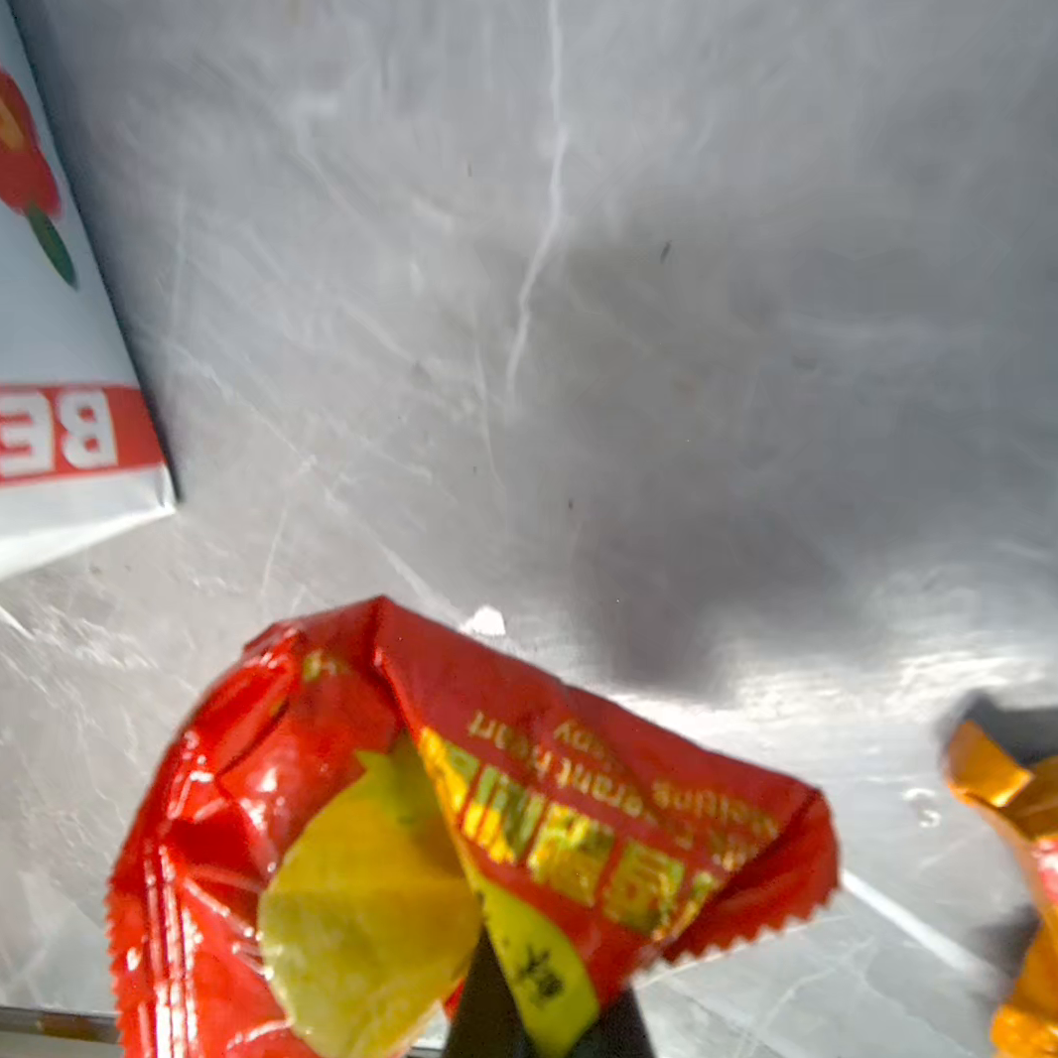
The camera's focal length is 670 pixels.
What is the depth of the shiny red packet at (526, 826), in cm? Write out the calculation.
Actual size ≈ 8.7 cm
Edges: (110, 919), (774, 772)
Size in pixels = √((774 - 110)² + (919 - 772)²) = 680 px
Depth = focal length × actual size / size in pixels = 670 × 8.7 / 680 = 8.6 cm
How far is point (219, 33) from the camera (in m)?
0.151
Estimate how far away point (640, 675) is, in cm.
15.4
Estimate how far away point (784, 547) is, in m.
0.137
